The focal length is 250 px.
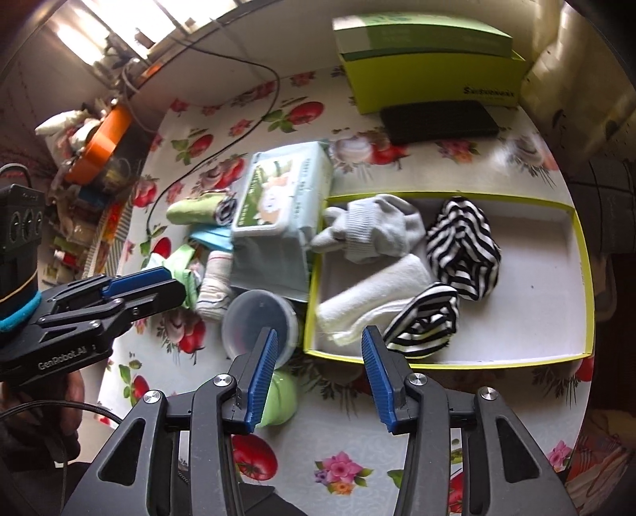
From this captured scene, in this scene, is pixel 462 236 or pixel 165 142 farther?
pixel 165 142

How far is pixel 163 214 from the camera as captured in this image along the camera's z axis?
40.6 centimetres

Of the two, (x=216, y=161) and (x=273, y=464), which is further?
(x=216, y=161)

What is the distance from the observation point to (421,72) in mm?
223

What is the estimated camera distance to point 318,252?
21.6cm

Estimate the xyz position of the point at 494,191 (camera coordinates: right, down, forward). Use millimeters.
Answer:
(199, -89, 212)

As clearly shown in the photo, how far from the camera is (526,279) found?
0.17 metres

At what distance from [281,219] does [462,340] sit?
7.69 inches

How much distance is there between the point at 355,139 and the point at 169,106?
530 millimetres

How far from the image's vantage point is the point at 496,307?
180 millimetres

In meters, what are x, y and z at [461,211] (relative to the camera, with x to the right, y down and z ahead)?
(0.128, -0.052, 0.186)

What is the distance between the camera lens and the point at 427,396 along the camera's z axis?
6.7 cm

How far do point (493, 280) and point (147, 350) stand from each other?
480mm

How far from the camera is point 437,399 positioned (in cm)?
6.4

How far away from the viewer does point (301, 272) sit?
0.720 ft

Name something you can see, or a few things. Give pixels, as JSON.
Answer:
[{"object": "yellow-rimmed tray", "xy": [578, 278]}]

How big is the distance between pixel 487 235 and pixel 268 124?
1.281ft

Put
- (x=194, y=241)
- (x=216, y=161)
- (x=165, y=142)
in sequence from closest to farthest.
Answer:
(x=194, y=241), (x=216, y=161), (x=165, y=142)
